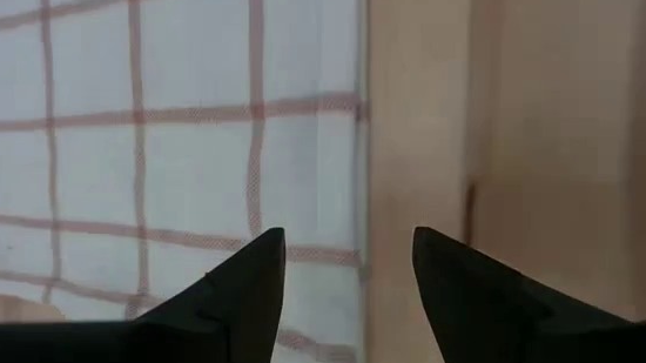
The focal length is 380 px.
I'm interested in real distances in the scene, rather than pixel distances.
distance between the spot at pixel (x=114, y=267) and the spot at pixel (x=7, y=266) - 9 centimetres
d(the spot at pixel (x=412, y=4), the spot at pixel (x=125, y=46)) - 13 centimetres
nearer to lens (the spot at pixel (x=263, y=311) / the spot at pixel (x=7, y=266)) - the spot at pixel (x=263, y=311)
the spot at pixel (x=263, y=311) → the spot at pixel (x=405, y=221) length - 7 centimetres
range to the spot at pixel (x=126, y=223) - 19 centimetres
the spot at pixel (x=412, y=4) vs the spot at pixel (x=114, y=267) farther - the spot at pixel (x=114, y=267)
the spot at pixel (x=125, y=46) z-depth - 18 centimetres
